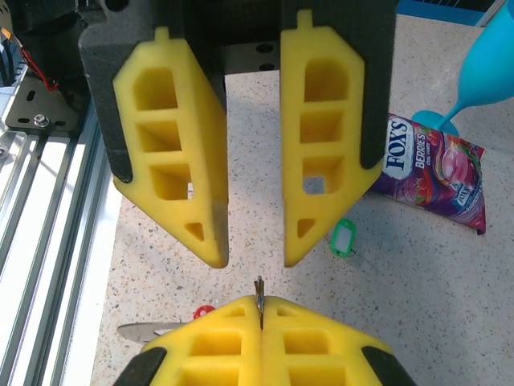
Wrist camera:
Tell me whether the bright green plastic key tag is left or right of the end effector. Reply in plain English.
=> Relative to my fingers, the bright green plastic key tag is on my right.
Range to the bright green plastic key tag? No need to be exact. Reply in plain English.
=> As far as I can tell, the bright green plastic key tag is 34 centimetres from the camera.
